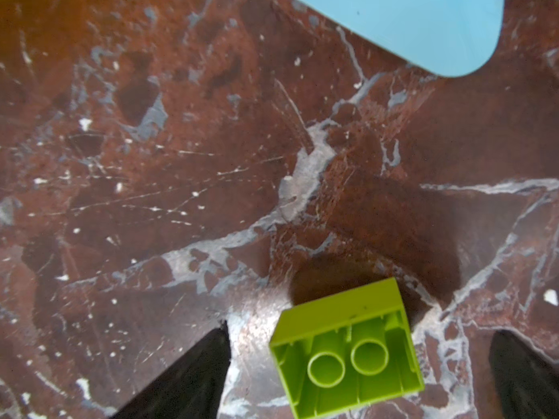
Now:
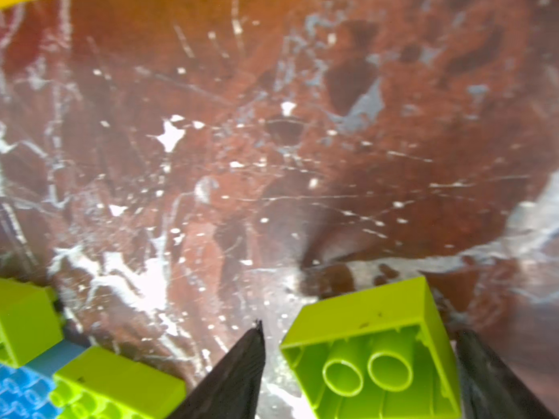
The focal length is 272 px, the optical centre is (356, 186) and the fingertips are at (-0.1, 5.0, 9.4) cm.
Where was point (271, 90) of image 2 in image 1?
[67, 110]
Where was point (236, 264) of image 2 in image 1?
[52, 282]
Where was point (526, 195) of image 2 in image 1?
[285, 171]
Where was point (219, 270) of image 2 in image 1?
[32, 294]
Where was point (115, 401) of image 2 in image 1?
out of view
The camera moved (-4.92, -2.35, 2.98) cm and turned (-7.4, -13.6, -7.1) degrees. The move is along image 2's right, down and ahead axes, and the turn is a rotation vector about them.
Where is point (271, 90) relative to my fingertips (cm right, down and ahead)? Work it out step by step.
Same point in image 1: (67, 110)
Lens distortion: small
With the camera's turn undone = (67, 110) rotated by (7.4, 13.6, 7.1) degrees = (180, 61)
Disparity in x = 180 - 271 = -91 px
Pixels from centre = 180 - 356 = -176 px
Depth = (focal length * move right - pixels from centre * move ahead) / disparity = (272 * (-4.92) - (-176) * 2.98) / (-91) = (-1338.24 - (-524.48)) / (-91) = -813.76 / (-91) = 8.9 cm
Right of the camera: about -2.8 cm
Down from the camera: about -3.0 cm
From the fingertips = (right, down, depth) - fingertips = (-2.8, -3.0, 8.9) - (-0.1, 5.0, 9.4) = (-2.7, -8.0, -0.5) cm
Would the fingertips close on that exact spot? no
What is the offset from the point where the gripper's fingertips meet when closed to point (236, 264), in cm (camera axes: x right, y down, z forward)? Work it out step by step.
Same point in image 1: (52, 282)
Lens distortion: small
With the camera's turn undone = (52, 282) rotated by (7.4, 13.6, 7.1) degrees = (168, 203)
Disparity in x = 168 - 236 = -68 px
Pixels from centre = 168 - 356 = -188 px
Depth = (focal length * move right - pixels from centre * move ahead) / disparity = (272 * (-4.92) - (-188) * 2.98) / (-68) = (-1338.24 - (-560.24)) / (-68) = -778 / (-68) = 11.4 cm
Right of the camera: about -5.0 cm
Down from the camera: about 3.1 cm
From the fingertips = (right, down, depth) - fingertips = (-5.0, 3.1, 11.4) - (-0.1, 5.0, 9.4) = (-4.9, -1.9, 2.0) cm
Would the fingertips close on that exact spot? no
